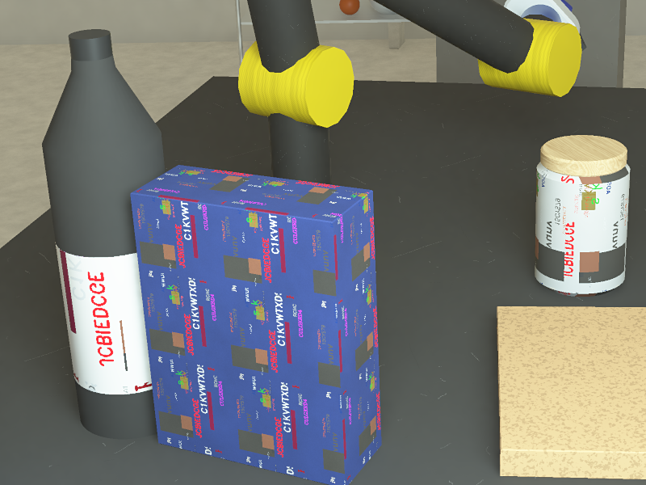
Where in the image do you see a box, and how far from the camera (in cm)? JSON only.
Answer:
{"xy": [262, 319], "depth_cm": 89.9}

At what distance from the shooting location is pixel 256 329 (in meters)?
0.91

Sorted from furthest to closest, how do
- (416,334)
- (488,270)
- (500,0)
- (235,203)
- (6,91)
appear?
(6,91) → (500,0) → (488,270) → (416,334) → (235,203)

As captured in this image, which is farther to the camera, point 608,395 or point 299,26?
point 299,26

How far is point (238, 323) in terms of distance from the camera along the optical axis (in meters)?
0.91

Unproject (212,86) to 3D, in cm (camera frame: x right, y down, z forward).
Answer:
(-16.5, -23.4, 191.8)

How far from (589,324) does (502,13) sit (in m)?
0.39

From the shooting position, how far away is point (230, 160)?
1.60 metres

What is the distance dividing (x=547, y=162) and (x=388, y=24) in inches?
140.77

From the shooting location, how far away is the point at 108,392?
986mm

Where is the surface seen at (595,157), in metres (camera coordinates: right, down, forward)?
(0.245, -0.077, 1.152)

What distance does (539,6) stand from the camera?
1499 millimetres

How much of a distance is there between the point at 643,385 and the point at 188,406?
1.153ft

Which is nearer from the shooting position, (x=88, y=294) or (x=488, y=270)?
(x=88, y=294)

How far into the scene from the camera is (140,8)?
15.625ft

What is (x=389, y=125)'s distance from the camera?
1.70m

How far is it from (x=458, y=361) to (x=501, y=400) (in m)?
0.11

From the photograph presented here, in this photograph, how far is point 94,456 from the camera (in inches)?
38.58
